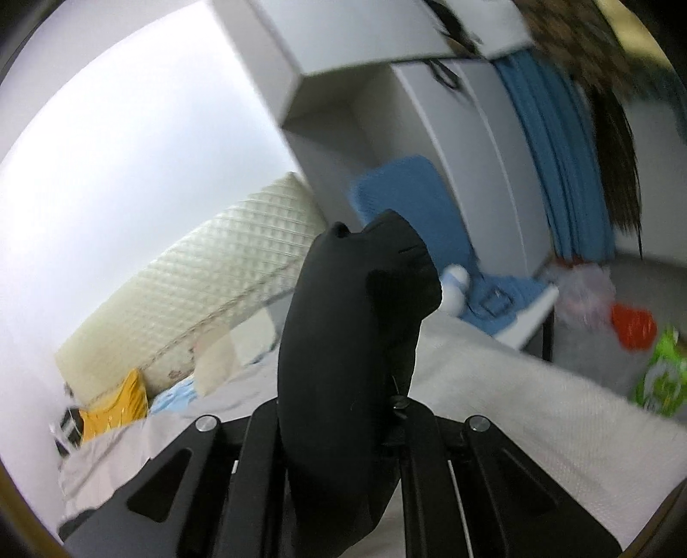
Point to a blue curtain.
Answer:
[558,150]

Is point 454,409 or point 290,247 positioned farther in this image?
point 290,247

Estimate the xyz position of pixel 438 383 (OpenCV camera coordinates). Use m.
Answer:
(0.173, 0.180, 0.427)

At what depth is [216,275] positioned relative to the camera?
1037 millimetres

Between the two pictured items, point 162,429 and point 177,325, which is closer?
point 162,429

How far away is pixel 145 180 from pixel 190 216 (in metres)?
0.323

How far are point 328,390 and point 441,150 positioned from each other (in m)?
0.969

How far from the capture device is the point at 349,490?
5.8cm

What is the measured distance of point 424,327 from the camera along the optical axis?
0.584 metres

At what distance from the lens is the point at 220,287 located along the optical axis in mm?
1049

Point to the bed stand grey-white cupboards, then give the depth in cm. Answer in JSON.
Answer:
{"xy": [430, 129], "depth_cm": 78.5}

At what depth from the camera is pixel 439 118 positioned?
2.580 ft

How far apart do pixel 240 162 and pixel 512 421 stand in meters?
1.301

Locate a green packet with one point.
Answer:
[661, 378]

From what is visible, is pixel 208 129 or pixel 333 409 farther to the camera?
pixel 208 129

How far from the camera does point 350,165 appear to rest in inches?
45.53

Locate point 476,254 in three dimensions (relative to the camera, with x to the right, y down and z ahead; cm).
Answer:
(53.0, -11.2, 94.3)

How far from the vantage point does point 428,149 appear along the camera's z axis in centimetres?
85.4

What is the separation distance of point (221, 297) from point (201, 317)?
0.449 ft

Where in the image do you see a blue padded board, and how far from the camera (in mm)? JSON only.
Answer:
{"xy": [404, 198], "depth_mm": 800}

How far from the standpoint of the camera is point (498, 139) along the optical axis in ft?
2.957
